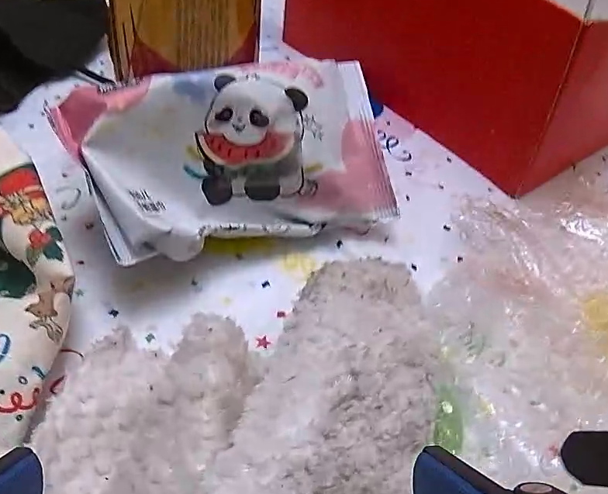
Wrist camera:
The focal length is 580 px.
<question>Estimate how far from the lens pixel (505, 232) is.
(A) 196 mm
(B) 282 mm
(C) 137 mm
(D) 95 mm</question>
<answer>(B)</answer>
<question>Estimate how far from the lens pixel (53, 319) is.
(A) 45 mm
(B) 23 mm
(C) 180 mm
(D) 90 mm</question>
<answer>(C)</answer>
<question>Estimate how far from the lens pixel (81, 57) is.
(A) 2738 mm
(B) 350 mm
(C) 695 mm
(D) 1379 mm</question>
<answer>(B)</answer>
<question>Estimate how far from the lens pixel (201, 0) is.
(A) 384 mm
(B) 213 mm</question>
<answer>(B)</answer>
